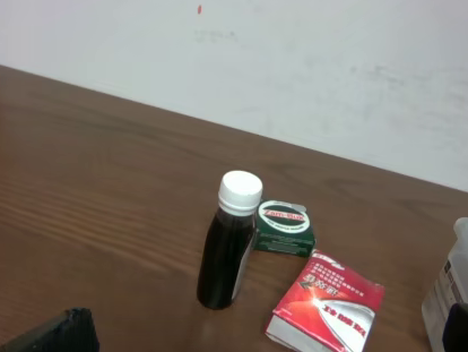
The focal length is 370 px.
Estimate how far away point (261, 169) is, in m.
0.527
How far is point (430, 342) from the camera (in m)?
0.325
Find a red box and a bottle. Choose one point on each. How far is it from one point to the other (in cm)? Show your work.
Red box: at (320, 324), depth ~ 26.8 cm
Bottle: at (232, 229), depth ~ 26.2 cm
Offset in the image plane ~ 9.5 cm
Depth offset = 26.8 - 26.2 = 0.6 cm
Total distance = sqrt(offset in the image plane**2 + depth offset**2) = sqrt(9.5**2 + 0.6**2) = 9.5 cm
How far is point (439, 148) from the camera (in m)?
0.589
